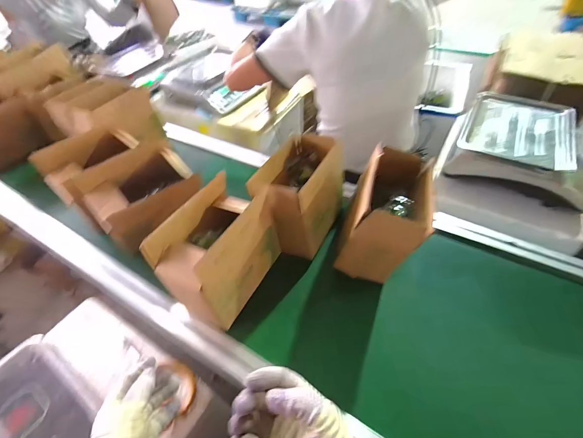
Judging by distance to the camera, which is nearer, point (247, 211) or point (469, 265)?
point (247, 211)

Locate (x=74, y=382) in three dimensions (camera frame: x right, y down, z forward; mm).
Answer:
(-333, 250, 447)

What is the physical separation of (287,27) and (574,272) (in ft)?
2.658

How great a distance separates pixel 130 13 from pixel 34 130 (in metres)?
1.136

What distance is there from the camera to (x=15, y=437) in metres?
0.393

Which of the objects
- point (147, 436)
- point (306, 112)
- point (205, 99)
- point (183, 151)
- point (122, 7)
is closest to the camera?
point (147, 436)

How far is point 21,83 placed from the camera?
995mm

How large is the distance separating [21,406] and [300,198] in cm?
50.8

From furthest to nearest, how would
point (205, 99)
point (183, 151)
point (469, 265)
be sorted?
point (205, 99)
point (183, 151)
point (469, 265)

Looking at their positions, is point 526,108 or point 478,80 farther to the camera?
point 478,80

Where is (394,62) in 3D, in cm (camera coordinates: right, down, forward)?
(23.7, -36.1, 67.2)

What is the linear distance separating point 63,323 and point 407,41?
940mm

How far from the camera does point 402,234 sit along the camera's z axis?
0.448 meters

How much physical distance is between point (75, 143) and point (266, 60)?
474mm

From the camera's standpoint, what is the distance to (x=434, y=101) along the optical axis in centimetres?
155.6

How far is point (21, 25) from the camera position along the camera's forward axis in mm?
1384

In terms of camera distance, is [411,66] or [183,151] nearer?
[411,66]

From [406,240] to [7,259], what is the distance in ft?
4.687

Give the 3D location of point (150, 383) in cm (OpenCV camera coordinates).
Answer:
(-17.1, 19.9, 35.3)

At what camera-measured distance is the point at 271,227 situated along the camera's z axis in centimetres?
52.3

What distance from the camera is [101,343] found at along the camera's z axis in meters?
0.562

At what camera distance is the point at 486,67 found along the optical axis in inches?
54.47

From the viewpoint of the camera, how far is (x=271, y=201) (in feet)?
1.596
